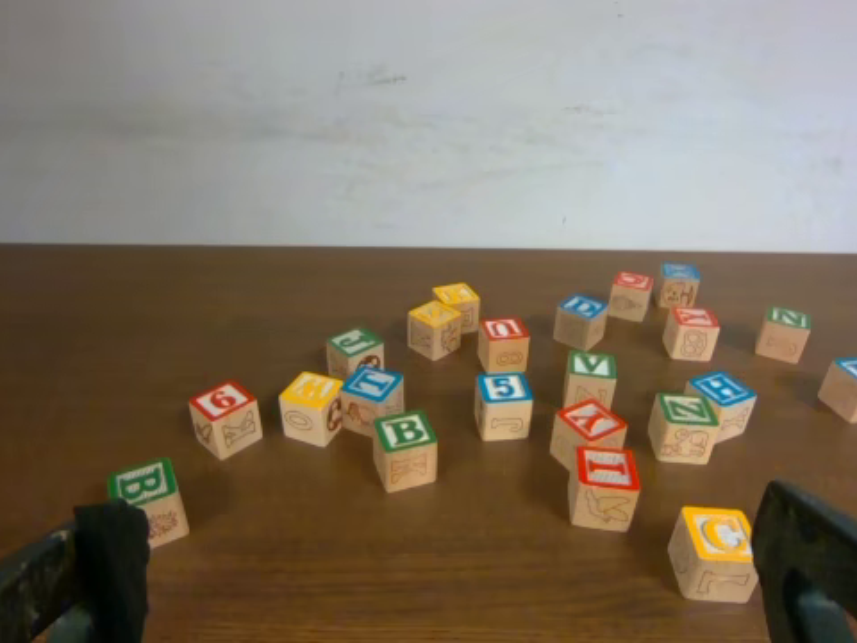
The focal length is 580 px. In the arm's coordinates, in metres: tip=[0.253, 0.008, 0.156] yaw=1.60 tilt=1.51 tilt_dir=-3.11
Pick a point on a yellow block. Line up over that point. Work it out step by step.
Yellow block: pixel (720, 526)
Where the gripper would land: below the picture
Error right in the picture ≈ 0.139 m
Error up in the picture ≈ 0.123 m
Picture right, in the arm's axes = (cos(yaw), sin(yaw)) = (cos(1.60), sin(1.60)) = (-0.029, 1.000)
Picture up, in the arm's axes = (-sin(yaw), cos(yaw)) = (-1.000, -0.029)
Move = error right · picture right + error up · picture up = 0.139 · (-0.029, 1.000) + 0.123 · (-1.000, -0.029) = (-0.127, 0.135) m
Target = tip + move = (0.253, 0.008) + (-0.127, 0.135) = (0.126, 0.143) m
Length of the move = √((-0.127)² + 0.135²) = 0.185 m
Lined up before the move (within 0.02 m)? 0.185 ≥ 0.02, so no
